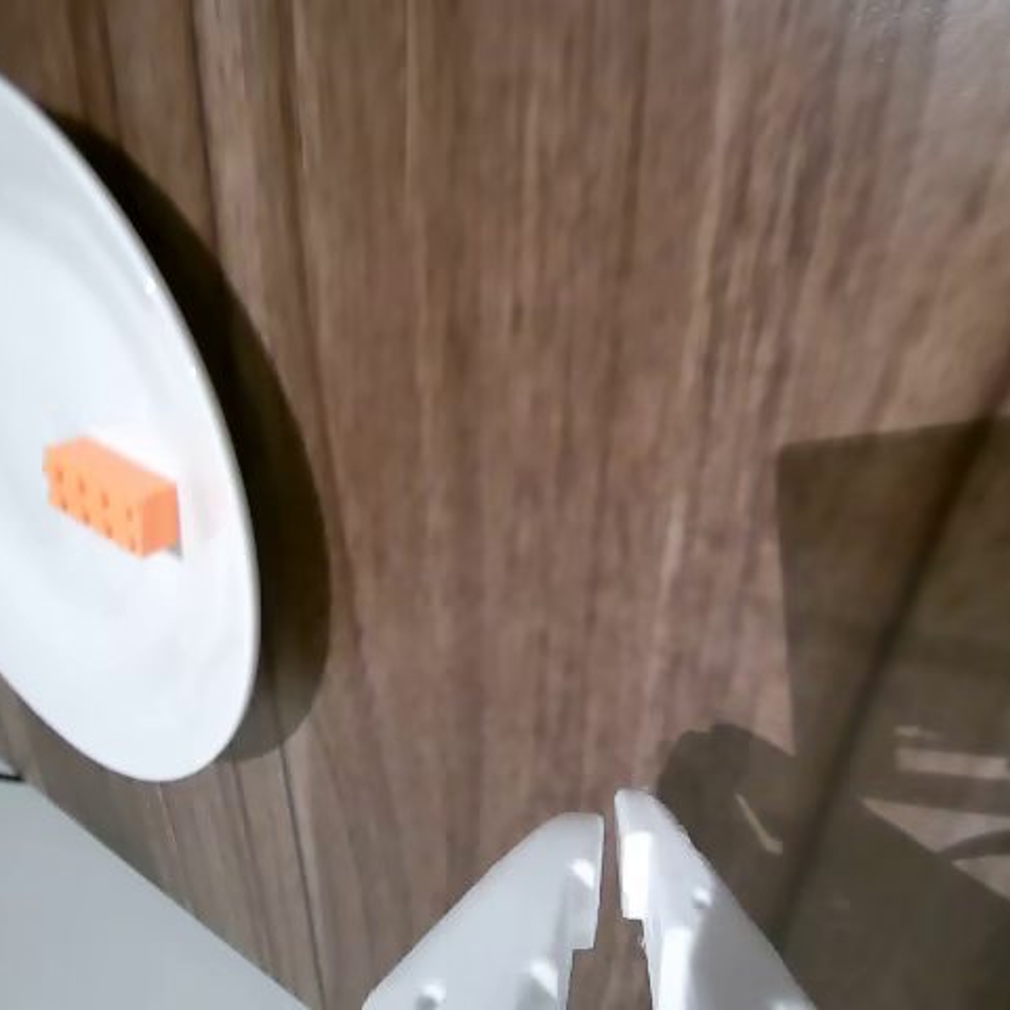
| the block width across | 19 millimeters |
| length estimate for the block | 38 millimeters |
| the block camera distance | 178 millimeters |
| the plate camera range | 187 millimeters |
